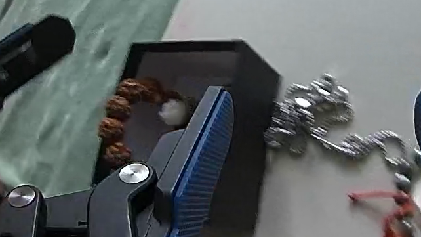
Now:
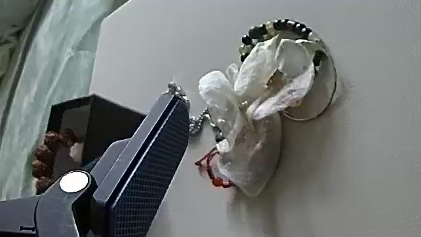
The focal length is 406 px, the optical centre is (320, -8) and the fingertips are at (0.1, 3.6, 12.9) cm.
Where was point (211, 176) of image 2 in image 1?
[386, 227]
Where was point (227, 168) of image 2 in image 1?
out of view
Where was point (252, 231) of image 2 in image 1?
out of view
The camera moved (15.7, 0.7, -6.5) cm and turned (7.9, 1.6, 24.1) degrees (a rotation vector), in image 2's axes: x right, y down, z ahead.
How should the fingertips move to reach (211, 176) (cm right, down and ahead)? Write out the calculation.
Match in image 1: (386, 227)
Lens distortion: too large to triangulate
Depth by eye ~ 23.3 cm
Right of the camera ~ -7.0 cm
Down from the camera ~ 11.7 cm
Offset = (right, down, depth) - fingertips = (-7.0, 11.7, 23.3) - (0.1, 3.6, 12.9) = (-7.1, 8.1, 10.4) cm
Between the fingers? no
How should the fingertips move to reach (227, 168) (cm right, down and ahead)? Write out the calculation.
Match in image 1: out of view, so can't triangulate
Depth by eye ~ 22.1 cm
Right of the camera ~ -5.6 cm
Down from the camera ~ 10.5 cm
Offset = (right, down, depth) - fingertips = (-5.6, 10.5, 22.1) - (0.1, 3.6, 12.9) = (-5.7, 6.9, 9.2) cm
Between the fingers? no
